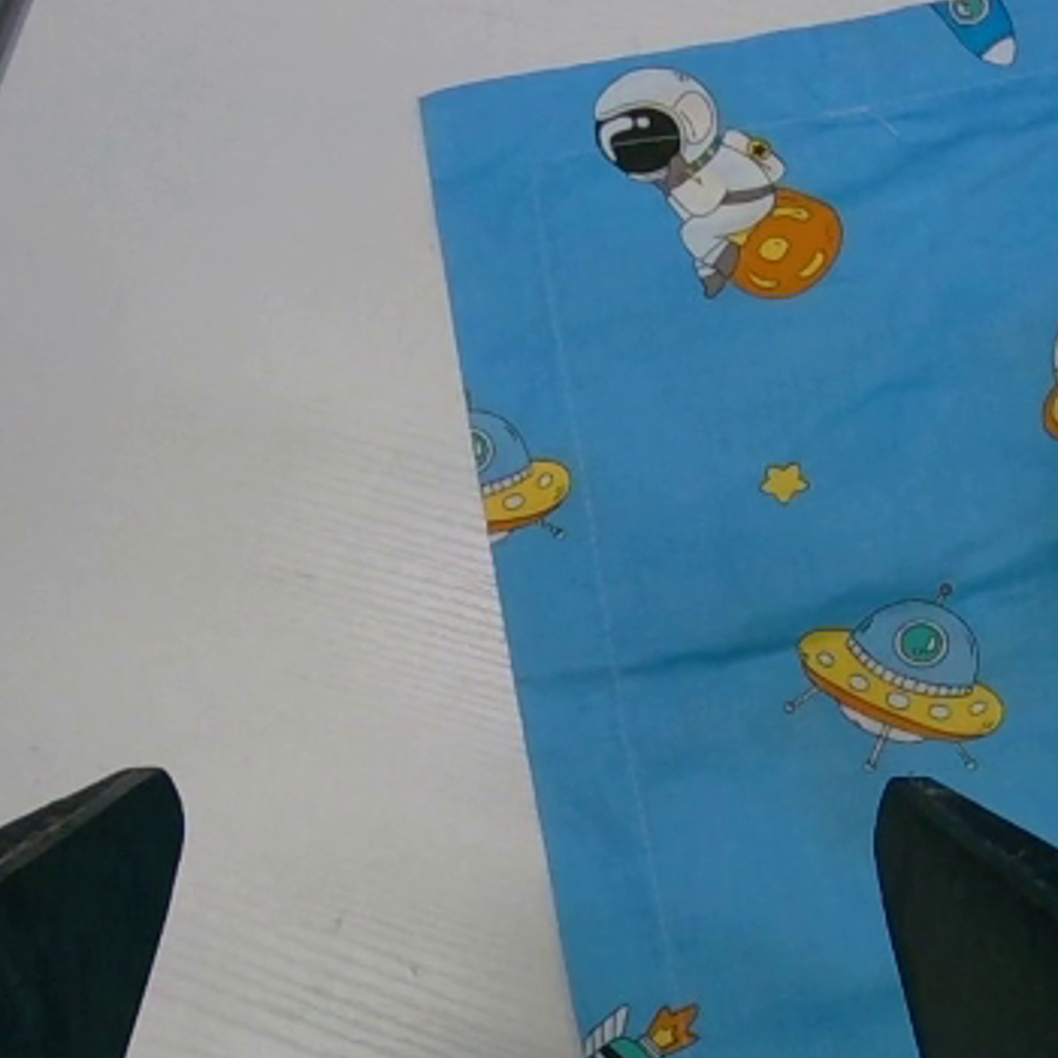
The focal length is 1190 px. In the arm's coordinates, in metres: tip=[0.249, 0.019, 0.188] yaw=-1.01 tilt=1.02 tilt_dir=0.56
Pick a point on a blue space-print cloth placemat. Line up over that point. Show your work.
Blue space-print cloth placemat: at (820, 297)
Going straight down, the gripper lands at: (552, 814)
Gap right in the image ≈ 0.076 m
Gap up in the image ≈ 0.146 m
Image right, in the arm's axes = (cos(yaw), sin(yaw)) = (cos(-1.01), sin(-1.01)) = (0.532, -0.847)
Image up, in the arm's axes = (-sin(yaw), cos(yaw)) = (0.847, 0.532)
Move = gap right · image right + gap up · image up = 0.076 · (0.532, -0.847) + 0.146 · (0.847, 0.532) = (0.164, 0.013) m
New position = tip + move = (0.249, 0.019) + (0.164, 0.013) = (0.413, 0.032) m
Distance to move = √(0.164² + 0.013²) = 0.165 m
Lined up to begin with (within 0.02 m)? 0.165 ≥ 0.02, so no
